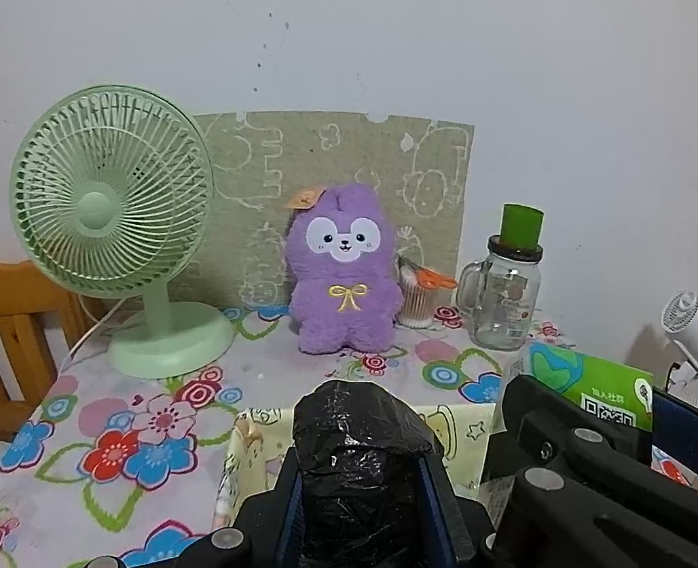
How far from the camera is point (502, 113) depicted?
1.804 feet

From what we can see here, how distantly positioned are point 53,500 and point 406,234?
1.801 ft

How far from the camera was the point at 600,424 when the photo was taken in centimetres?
8.8

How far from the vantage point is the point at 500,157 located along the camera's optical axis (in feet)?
1.89

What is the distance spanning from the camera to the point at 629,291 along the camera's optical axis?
2.238 ft

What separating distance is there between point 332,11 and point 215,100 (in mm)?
196

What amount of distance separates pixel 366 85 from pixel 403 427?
0.52 meters

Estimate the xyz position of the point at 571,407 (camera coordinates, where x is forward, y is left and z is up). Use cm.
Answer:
(9.5, -5.9, -3.1)

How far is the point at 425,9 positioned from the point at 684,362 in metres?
0.72

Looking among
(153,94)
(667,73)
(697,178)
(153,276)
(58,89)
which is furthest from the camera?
(697,178)

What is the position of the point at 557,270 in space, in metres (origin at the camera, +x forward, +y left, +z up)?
(0.652, -0.354, 0.033)

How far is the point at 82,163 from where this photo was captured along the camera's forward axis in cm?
30.7

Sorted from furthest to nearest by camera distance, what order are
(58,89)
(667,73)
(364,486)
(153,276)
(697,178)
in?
(697,178) > (667,73) > (58,89) > (153,276) > (364,486)

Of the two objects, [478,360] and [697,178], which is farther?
[697,178]

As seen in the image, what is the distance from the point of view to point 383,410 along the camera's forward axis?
0.10 metres

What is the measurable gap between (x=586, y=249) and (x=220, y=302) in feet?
2.01

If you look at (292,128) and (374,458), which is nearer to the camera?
(374,458)

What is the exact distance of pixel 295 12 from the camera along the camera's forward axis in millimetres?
472

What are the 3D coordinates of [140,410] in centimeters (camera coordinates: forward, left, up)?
(38.7, 22.1, -12.5)

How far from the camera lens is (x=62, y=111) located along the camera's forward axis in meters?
0.29

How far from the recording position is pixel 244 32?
475 millimetres

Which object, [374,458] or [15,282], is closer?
[374,458]

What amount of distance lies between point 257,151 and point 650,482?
22.21 inches
